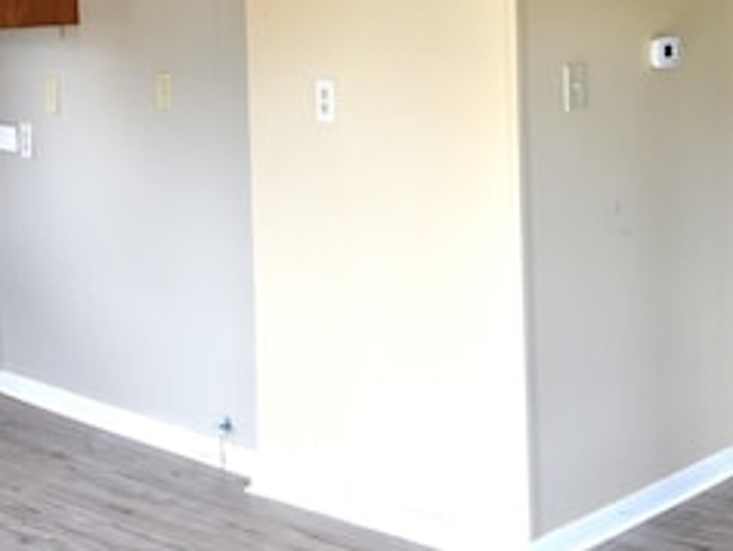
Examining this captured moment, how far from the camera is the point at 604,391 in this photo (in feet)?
14.4

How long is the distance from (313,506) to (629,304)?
1.11 meters

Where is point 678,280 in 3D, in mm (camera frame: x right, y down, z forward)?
(896, 16, 4591)

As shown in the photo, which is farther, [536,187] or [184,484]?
[184,484]

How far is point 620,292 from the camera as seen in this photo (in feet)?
14.4

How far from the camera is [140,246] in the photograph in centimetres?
545

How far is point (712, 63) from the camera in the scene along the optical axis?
4.64 m

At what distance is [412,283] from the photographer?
4363 millimetres

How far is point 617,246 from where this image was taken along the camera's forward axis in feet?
14.3

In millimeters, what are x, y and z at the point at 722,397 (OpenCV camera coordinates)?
(1069, 371, 4818)

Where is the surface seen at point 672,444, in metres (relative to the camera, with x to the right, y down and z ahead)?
(0.88, 0.49, 4.64)

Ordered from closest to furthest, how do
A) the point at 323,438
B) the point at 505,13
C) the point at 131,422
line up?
the point at 505,13 < the point at 323,438 < the point at 131,422

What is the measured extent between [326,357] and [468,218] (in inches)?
28.3

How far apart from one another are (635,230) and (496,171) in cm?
55

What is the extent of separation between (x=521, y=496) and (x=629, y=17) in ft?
4.30

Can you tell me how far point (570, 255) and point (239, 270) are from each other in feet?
4.09

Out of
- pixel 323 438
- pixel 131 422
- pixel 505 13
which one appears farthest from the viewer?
pixel 131 422

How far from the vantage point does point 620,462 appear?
4472mm

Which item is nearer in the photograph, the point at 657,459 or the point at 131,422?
the point at 657,459

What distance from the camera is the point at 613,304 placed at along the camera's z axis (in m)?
4.38

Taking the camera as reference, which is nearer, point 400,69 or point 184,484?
point 400,69

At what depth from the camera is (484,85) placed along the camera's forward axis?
4.07 meters

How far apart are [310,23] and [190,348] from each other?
131 centimetres
